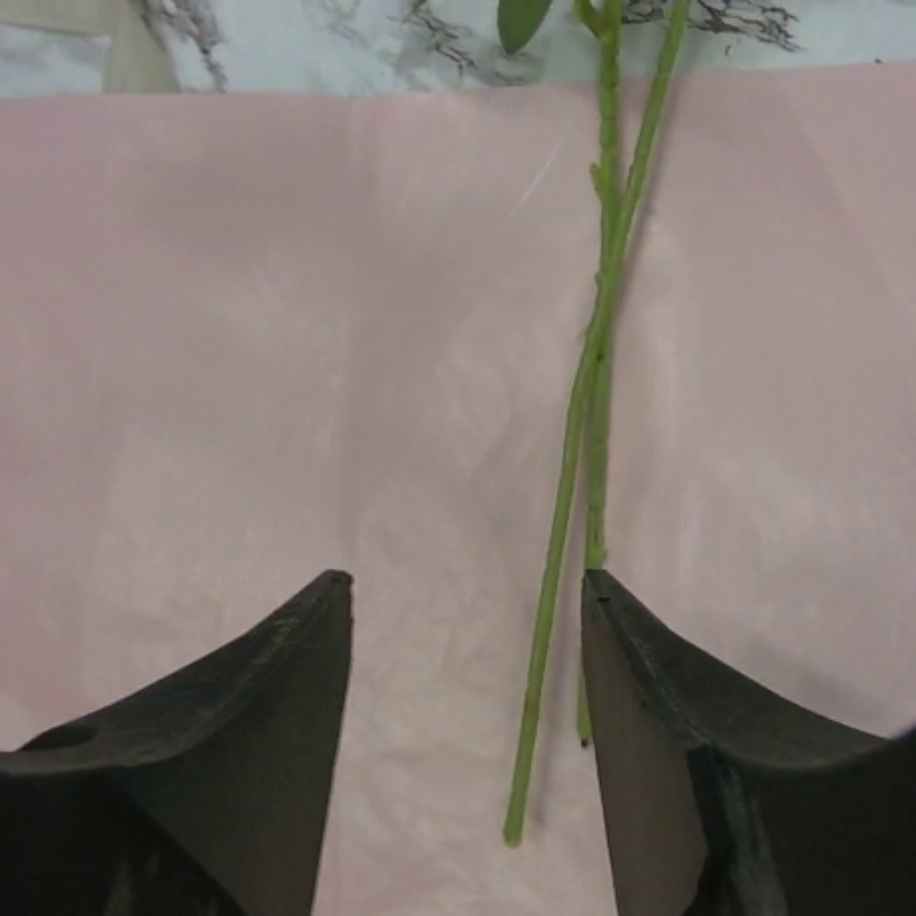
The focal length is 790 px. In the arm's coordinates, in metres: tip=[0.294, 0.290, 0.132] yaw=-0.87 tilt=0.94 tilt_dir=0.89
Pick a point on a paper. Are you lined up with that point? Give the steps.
Paper: pixel (195, 351)
Spot straight below the gripper: (564, 558)
Gap right in the image ≈ -0.140 m
Gap up in the image ≈ 0.078 m
Image right, in the arm's axes = (cos(yaw), sin(yaw)) = (cos(-0.87), sin(-0.87)) = (0.645, -0.764)
Image up, in the arm's axes = (-sin(yaw), cos(yaw)) = (0.764, 0.645)
Move = gap right * image right + gap up * image up = -0.140 * (0.645, -0.764) + 0.078 * (0.764, 0.645) = (-0.031, 0.157) m
Goal = tip + move = (0.294, 0.290) + (-0.031, 0.157) = (0.263, 0.447) m
Length of the move = sqrt((-0.031)^2 + 0.157^2) = 0.160 m
Lined up (within 0.02 m)? 0.160 >= 0.02, so no
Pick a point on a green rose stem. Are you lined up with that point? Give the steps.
Green rose stem: pixel (614, 265)
Spot straight below the gripper: (564, 558)
Gap right in the image ≈ 0.018 m
Gap up in the image ≈ 0.092 m
Image right, in the arm's axes = (cos(yaw), sin(yaw)) = (cos(-0.87), sin(-0.87)) = (0.645, -0.764)
Image up, in the arm's axes = (-sin(yaw), cos(yaw)) = (0.764, 0.645)
Move = gap right * image right + gap up * image up = 0.018 * (0.645, -0.764) + 0.092 * (0.764, 0.645) = (0.082, 0.046) m
Goal = tip + move = (0.294, 0.290) + (0.082, 0.046) = (0.376, 0.336) m
Length of the move = sqrt(0.082^2 + 0.046^2) = 0.094 m
Lined up (within 0.02 m)? 0.094 >= 0.02, so no
